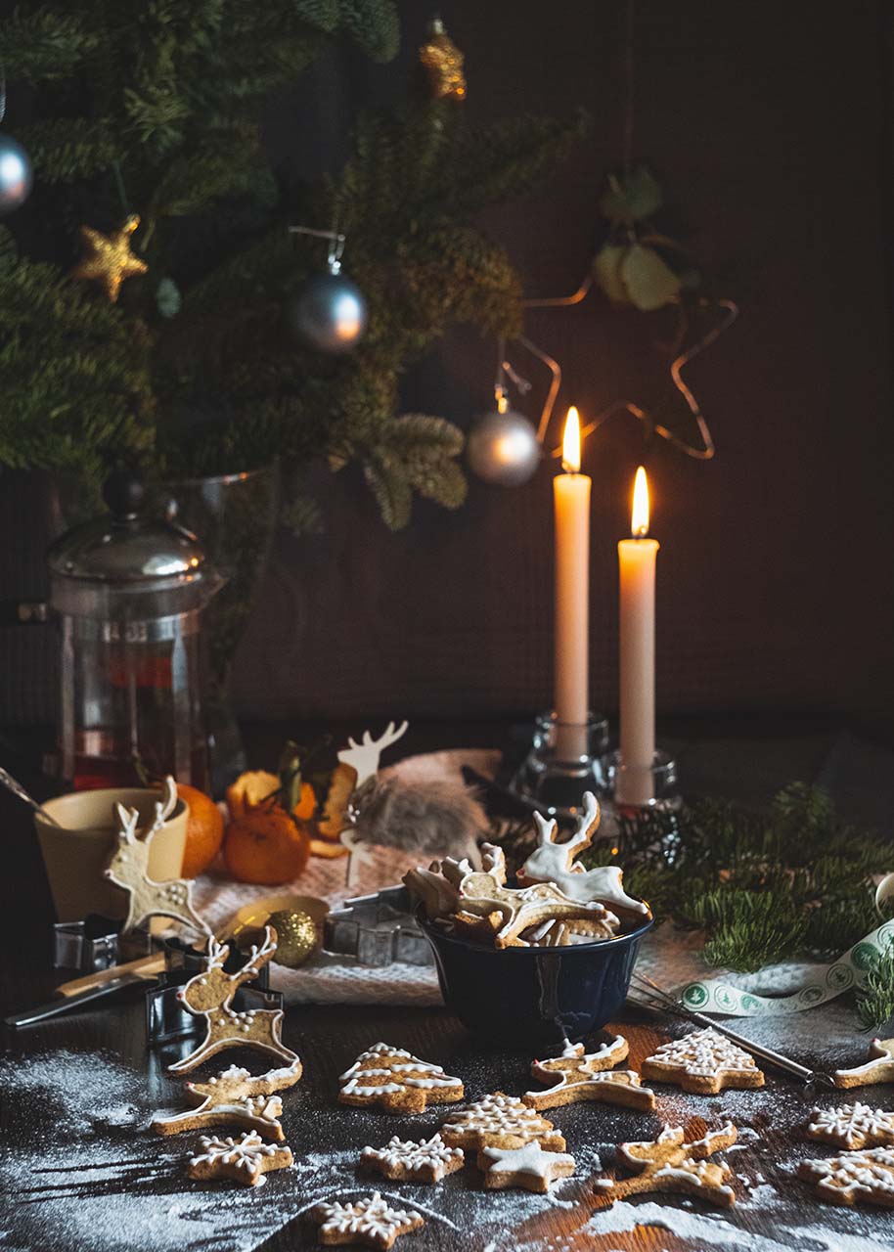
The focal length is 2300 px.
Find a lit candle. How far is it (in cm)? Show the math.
Pixel: (572, 594)
Edges: (570, 759), (572, 408)
Span in the image = √((572 - 570)² + (759 - 408)²) = 351 px
Real span ≈ 21.9 cm
Distance from the camera = focal length × real span / span in the image = 2300 × 21.9 / 351 = 143.5 cm
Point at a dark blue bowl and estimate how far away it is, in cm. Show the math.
Pixel: (533, 986)
Edges: (441, 986), (629, 986)
Span in the image = 629 - 441 = 188 px
Real span ≈ 9.3 cm
Distance from the camera = focal length × real span / span in the image = 2300 × 9.3 / 188 = 113.8 cm
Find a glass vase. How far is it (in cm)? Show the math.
Pixel: (229, 612)
Edges: (222, 792), (227, 474)
Span in the image = √((227 - 222)² + (792 - 474)²) = 318 px
Real span ≈ 21.5 cm
Distance from the camera = focal length × real span / span in the image = 2300 × 21.5 / 318 = 155.5 cm
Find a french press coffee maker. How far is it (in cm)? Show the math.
Pixel: (130, 644)
Edges: (128, 476), (130, 783)
Span in the image = √((130 - 128)² + (783 - 476)²) = 307 px
Real span ≈ 19.4 cm
Distance from the camera = focal length × real span / span in the image = 2300 × 19.4 / 307 = 145.3 cm
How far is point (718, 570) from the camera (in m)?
1.79
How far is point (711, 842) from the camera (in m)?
1.34
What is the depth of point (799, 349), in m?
1.76
